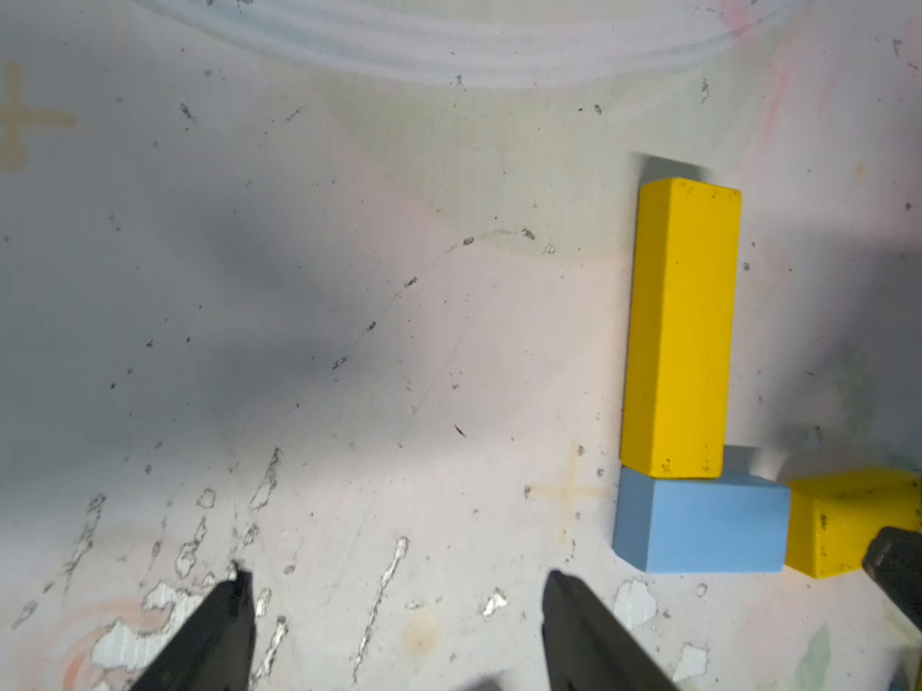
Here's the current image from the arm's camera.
[request] How far should the hand move laterally to line up with the short yellow block near <849, 505>? Tell me briefly.
[reply] 16.2 cm to the right, more or less.
[request] From the fingertips, how far forward (along the gripper axis) is the short yellow block near <849, 505>? Answer in a sentence.
[reply] That'd be 6.6 cm.
[request] In the camera on the hand, the long yellow block near <686, 231> is how much up or down from the gripper center line? Answer in a sentence.
[reply] I'd say 3.5 cm up.
[request] How far away along the pointing direction is the light blue block near <691, 526> from the gripper fingertips? Tell me briefly.
[reply] 4.9 cm forward.
